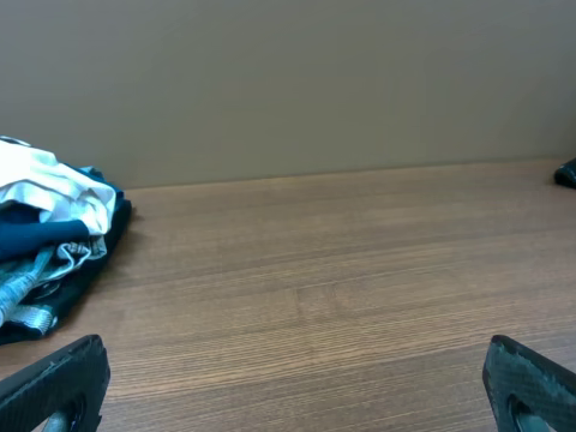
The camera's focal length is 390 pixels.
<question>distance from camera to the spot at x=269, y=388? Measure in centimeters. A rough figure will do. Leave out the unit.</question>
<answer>29</answer>
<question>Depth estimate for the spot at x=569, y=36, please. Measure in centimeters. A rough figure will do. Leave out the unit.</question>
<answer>60</answer>
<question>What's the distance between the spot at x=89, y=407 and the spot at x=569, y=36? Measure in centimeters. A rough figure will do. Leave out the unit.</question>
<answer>79</answer>
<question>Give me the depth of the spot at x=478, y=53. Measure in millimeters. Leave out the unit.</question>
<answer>592</answer>
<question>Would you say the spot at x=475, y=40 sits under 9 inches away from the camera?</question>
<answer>no</answer>
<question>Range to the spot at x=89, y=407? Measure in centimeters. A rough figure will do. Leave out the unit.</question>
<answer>9</answer>
